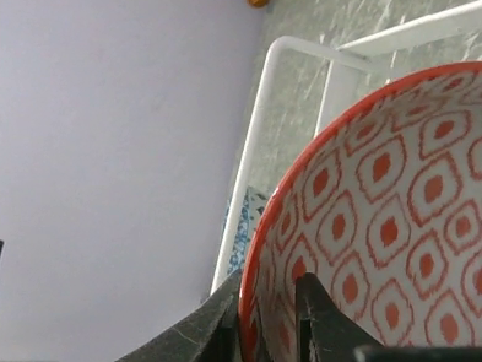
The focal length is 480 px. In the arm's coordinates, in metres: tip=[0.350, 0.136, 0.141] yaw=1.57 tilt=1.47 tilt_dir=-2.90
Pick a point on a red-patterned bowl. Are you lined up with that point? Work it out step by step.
Red-patterned bowl: at (470, 212)
Where the gripper would land if it went straight down: (356, 284)
Offset right in the picture ≈ 0.023 m
Offset up in the picture ≈ 0.022 m
Picture right, in the arm's axes = (cos(yaw), sin(yaw)) = (cos(1.57), sin(1.57)) = (0.001, 1.000)
Picture up, in the arm's axes = (-sin(yaw), cos(yaw)) = (-1.000, 0.001)
Move = offset right × picture right + offset up × picture up = 0.023 × (0.001, 1.000) + 0.022 × (-1.000, 0.001) = (-0.022, 0.023) m
New position = tip + move = (0.350, 0.136) + (-0.022, 0.023) = (0.328, 0.159) m
Distance to move = √((-0.022)² + 0.023²) = 0.032 m
Lined up (within 0.02 m)? 0.032 ≥ 0.02, so no
